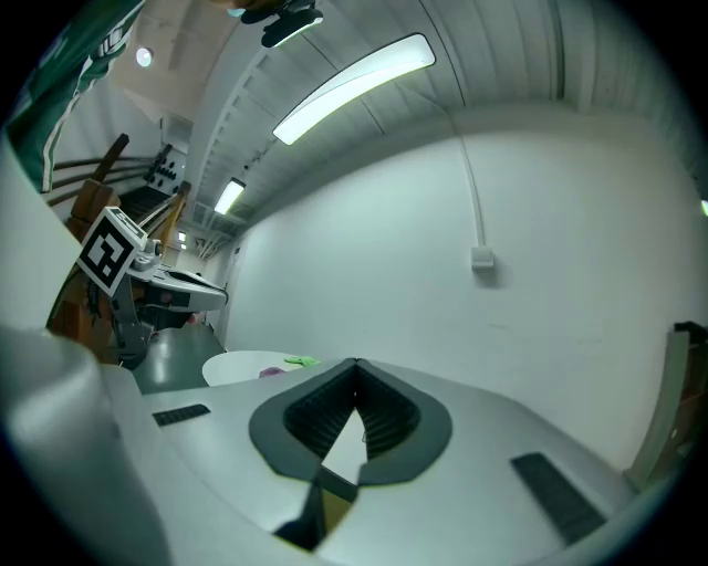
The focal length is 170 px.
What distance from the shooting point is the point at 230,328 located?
78.21 inches

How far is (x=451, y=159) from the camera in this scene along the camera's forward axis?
717 mm

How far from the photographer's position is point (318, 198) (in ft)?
4.533

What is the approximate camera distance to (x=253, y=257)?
1981 millimetres

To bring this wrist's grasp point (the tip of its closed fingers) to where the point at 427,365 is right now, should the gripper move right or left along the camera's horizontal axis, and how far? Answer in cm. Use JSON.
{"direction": "right", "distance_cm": 29.5}

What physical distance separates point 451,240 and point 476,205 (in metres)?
0.206

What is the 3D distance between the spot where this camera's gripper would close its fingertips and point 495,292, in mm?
663

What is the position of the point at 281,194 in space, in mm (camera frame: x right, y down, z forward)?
(-992, -1177, 1997)

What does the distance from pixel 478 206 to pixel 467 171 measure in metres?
0.223

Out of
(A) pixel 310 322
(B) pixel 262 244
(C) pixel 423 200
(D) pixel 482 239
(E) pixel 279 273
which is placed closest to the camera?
(D) pixel 482 239

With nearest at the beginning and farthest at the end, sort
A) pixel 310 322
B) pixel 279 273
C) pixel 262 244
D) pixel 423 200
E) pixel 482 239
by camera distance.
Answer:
pixel 482 239
pixel 423 200
pixel 310 322
pixel 279 273
pixel 262 244

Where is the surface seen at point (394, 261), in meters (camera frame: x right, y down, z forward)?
(0.191, -0.097, 0.803)

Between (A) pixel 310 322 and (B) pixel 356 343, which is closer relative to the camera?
(B) pixel 356 343

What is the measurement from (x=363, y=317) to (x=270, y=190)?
2.276m

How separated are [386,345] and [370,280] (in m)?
0.334

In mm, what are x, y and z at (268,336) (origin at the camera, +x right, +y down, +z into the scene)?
(-761, 485, 1329)

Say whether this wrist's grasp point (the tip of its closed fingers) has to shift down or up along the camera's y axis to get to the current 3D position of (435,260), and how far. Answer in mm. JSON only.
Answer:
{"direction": "up", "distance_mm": 144}

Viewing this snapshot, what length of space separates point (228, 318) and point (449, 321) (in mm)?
2764

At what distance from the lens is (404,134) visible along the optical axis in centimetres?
97.4

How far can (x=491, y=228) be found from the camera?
1.831 ft

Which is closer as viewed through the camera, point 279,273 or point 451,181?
point 451,181

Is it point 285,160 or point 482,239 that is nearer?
point 482,239

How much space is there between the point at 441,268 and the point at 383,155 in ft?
3.147

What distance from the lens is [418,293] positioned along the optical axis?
2.280ft

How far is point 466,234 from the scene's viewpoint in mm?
621

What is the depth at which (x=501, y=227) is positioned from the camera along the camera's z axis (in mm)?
532

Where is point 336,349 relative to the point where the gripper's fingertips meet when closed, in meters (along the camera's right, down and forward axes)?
(-0.094, 0.324, 0.771)
